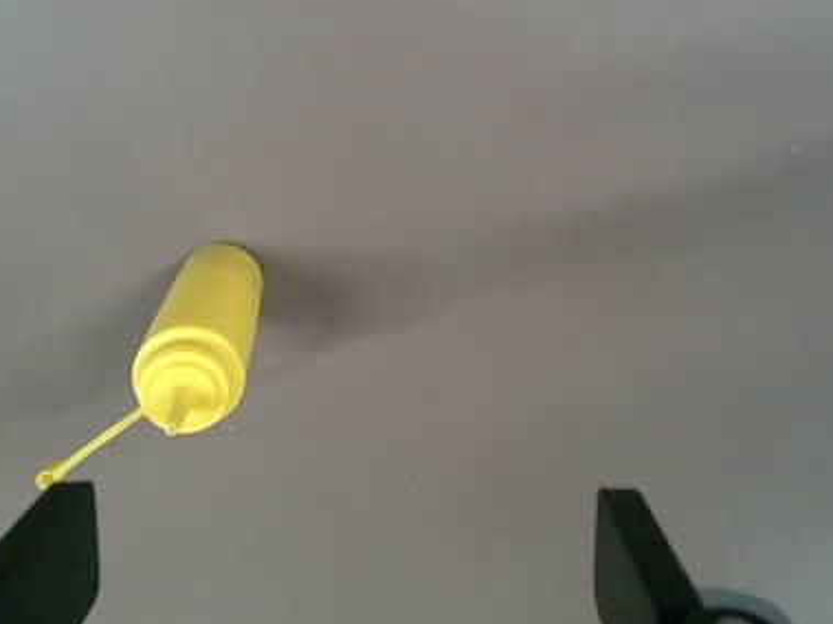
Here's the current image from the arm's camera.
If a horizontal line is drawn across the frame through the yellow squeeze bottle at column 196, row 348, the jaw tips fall below it.
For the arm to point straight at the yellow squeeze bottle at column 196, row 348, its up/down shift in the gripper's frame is 0.027 m down.
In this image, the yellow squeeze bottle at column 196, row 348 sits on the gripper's left.
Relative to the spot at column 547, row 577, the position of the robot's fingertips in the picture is higher.
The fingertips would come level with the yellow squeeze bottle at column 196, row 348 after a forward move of 0.194 m.
